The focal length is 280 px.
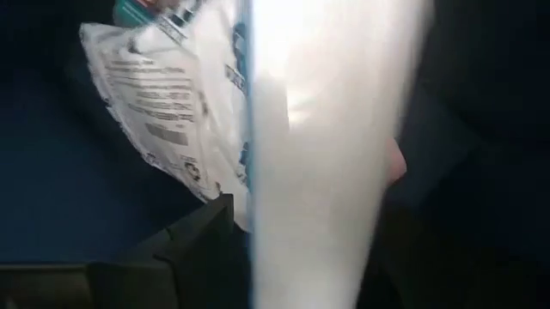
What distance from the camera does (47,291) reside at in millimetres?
37

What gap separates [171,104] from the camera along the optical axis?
143 mm

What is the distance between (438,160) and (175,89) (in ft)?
0.687

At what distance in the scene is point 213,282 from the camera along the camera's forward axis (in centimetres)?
8.3

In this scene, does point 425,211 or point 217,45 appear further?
point 425,211

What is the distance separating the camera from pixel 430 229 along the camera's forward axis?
0.240ft

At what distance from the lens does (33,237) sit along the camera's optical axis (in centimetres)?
14.5

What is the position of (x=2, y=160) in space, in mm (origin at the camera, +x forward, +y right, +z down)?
(165, -163, 2)

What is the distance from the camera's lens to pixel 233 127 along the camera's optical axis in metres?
0.131

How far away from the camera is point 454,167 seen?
8.78 inches

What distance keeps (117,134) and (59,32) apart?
0.093 meters

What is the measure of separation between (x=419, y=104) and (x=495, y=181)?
0.081m

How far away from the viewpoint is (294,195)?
0.109 m

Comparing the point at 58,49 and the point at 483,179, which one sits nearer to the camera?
the point at 483,179

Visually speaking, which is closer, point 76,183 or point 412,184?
point 76,183

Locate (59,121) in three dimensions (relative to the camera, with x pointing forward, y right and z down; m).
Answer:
(0.213, -0.166, -0.027)

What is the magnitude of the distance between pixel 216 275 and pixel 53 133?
0.191 m
